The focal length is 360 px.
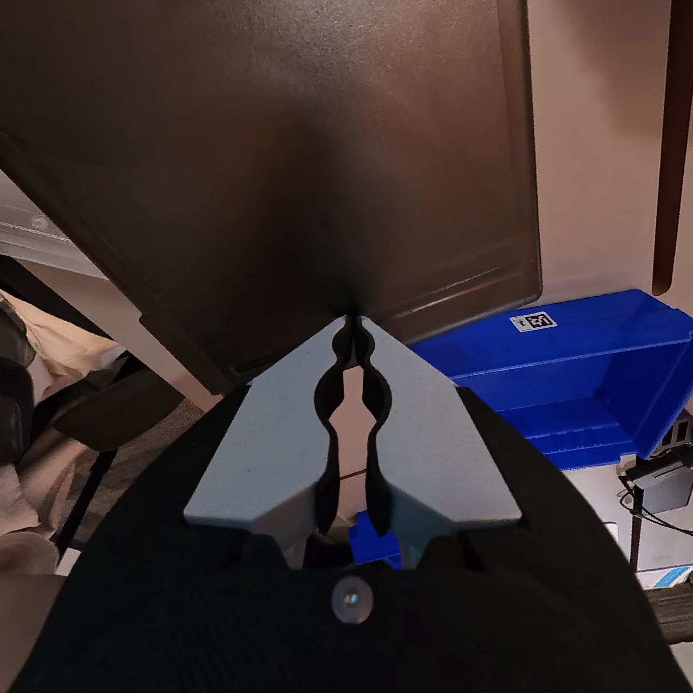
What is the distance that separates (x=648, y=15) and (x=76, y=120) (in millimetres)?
378

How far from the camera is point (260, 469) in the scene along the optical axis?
72 millimetres

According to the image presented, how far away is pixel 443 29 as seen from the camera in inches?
3.81

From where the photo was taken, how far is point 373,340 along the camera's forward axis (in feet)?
0.38

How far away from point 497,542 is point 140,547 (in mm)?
60

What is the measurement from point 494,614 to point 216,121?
0.13 metres

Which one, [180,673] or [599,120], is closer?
[180,673]

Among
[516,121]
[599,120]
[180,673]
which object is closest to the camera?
[180,673]

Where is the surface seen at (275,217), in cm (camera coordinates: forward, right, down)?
(12.5, -2.4, -4.5)

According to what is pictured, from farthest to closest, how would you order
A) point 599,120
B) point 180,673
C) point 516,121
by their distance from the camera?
point 599,120, point 516,121, point 180,673

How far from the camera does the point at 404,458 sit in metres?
0.07

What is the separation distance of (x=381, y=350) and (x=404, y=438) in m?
0.04

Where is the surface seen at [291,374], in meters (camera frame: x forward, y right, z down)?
(0.100, -0.015, 0.008)

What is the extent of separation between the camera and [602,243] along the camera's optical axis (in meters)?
0.37

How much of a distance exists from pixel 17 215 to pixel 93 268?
54 millimetres

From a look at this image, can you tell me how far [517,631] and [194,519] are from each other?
5.3 cm

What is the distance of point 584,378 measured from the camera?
49.7cm

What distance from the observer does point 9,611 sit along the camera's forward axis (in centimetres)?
29.6

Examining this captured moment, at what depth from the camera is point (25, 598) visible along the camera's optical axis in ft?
1.01

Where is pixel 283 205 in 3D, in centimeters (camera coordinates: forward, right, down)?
(12.3, -2.1, -4.8)

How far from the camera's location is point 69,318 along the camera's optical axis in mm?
465
